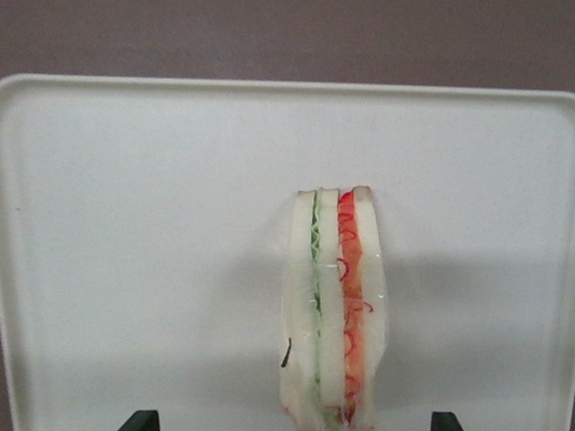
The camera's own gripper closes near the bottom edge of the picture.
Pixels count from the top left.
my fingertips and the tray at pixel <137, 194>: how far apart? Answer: Something like 18.6 centimeters.
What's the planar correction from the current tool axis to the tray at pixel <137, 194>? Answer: You'd move 10.7 centimeters to the left and 7.9 centimeters up.
